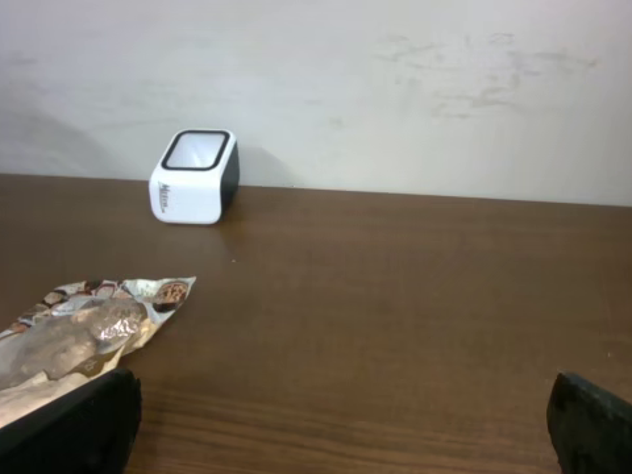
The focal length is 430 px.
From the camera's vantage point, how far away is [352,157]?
614 mm

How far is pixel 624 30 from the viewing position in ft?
1.55

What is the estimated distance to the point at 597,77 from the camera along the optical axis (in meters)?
0.50

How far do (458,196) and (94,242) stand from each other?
0.48m

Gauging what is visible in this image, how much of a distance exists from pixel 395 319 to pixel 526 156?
341 mm

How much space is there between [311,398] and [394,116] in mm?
403

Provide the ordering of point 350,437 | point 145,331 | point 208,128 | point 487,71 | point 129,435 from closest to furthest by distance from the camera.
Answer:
point 129,435 < point 350,437 < point 145,331 < point 487,71 < point 208,128

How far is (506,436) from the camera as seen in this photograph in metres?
0.27

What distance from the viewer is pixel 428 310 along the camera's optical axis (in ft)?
1.27

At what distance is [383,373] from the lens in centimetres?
32.2

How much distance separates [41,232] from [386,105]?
46.7 cm

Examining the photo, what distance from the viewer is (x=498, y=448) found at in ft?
0.86

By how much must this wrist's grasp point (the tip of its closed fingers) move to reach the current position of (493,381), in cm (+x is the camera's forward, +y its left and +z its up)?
(21.6, -12.6, -7.3)

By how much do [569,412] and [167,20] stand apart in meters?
0.63

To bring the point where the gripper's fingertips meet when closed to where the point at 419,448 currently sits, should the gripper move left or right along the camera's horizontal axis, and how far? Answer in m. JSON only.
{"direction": "right", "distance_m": 0.060}

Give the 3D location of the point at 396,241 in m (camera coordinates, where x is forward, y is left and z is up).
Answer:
(0.501, -0.096, -0.005)

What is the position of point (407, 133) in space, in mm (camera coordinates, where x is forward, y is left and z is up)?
(582, -127, 143)

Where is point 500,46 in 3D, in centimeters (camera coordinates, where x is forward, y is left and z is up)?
(50.7, -22.7, 23.4)

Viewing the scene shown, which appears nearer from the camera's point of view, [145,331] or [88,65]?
[145,331]

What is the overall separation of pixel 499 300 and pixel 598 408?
34.5cm

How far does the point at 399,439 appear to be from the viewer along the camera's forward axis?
0.27m

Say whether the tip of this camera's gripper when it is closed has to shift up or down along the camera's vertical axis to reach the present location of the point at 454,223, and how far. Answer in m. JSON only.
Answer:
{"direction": "up", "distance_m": 0.052}

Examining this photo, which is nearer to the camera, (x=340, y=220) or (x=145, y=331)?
(x=145, y=331)

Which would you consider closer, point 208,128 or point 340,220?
point 340,220

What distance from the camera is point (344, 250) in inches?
19.13

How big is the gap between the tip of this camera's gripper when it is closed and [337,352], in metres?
0.26

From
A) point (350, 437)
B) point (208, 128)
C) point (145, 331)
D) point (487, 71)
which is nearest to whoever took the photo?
point (350, 437)
